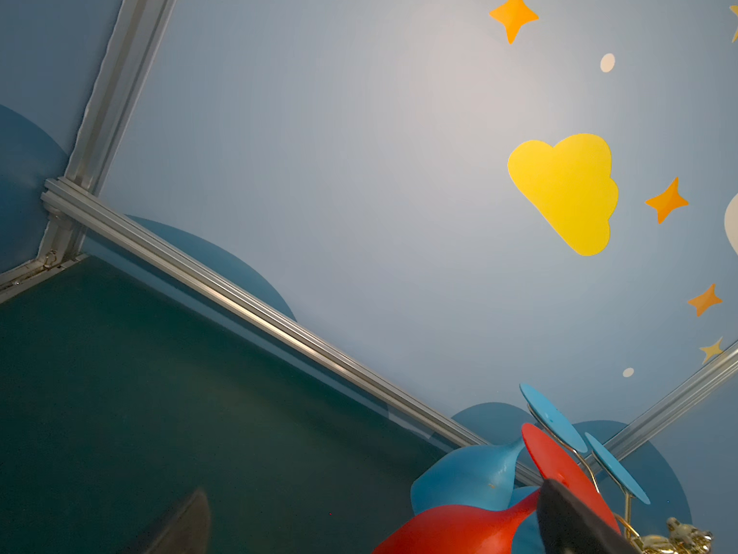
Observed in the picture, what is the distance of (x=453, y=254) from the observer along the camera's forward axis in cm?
56.9

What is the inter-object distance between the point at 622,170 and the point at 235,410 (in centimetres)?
68.9

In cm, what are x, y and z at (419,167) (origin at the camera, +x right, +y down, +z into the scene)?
(7.6, -14.9, 51.0)

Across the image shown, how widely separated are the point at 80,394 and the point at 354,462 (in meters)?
0.38

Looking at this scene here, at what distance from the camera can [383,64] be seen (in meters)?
0.46

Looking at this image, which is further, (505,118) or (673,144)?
(673,144)

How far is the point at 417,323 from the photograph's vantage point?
0.61m

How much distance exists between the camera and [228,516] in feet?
1.11

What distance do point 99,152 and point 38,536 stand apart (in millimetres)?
405

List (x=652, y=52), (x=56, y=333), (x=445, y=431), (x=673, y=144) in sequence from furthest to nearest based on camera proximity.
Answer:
(x=445, y=431), (x=673, y=144), (x=652, y=52), (x=56, y=333)

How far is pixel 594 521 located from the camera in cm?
7.0

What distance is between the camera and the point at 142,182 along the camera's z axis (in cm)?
48.5

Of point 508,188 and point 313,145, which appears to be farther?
point 508,188

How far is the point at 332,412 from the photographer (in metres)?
0.58

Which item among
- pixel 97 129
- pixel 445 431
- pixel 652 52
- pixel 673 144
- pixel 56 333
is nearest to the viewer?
pixel 56 333

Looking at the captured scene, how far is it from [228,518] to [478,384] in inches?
20.73

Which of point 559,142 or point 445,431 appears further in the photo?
point 445,431

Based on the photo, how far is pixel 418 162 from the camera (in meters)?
0.51

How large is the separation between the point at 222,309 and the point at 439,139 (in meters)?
0.43

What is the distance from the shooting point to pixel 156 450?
34.6 centimetres

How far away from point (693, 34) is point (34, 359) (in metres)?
0.90

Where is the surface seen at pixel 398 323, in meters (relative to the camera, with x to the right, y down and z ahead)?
(0.055, 0.087, 0.610)

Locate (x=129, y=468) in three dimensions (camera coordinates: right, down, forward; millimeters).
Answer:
(-244, 183, 318)
